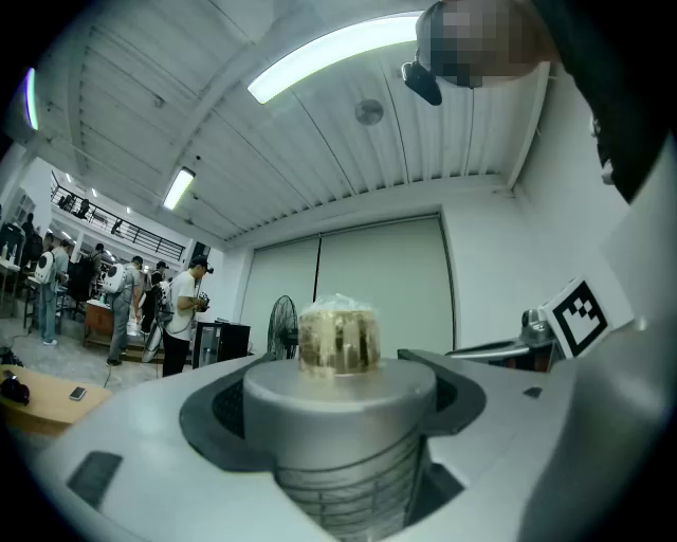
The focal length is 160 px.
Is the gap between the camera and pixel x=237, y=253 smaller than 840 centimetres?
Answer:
Yes.
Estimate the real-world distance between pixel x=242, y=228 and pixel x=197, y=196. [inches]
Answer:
46 inches.
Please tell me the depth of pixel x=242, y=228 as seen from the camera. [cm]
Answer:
313 centimetres.
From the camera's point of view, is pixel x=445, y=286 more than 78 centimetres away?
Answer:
Yes.
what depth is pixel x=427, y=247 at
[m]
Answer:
1.80 metres.
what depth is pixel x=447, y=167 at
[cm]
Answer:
151 centimetres.
